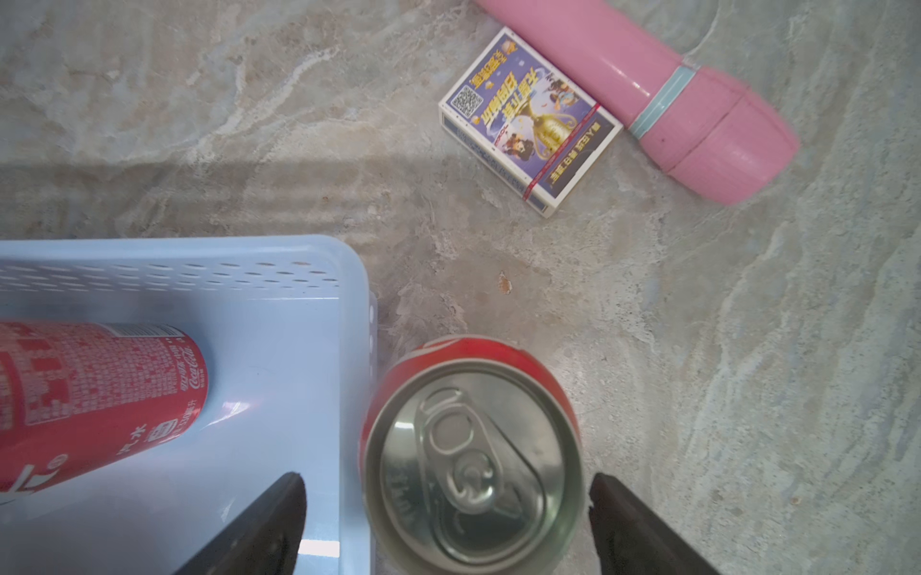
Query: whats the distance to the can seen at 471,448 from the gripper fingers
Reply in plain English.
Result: The can seen at 471,448 lies roughly 2.3 cm from the fingertips.
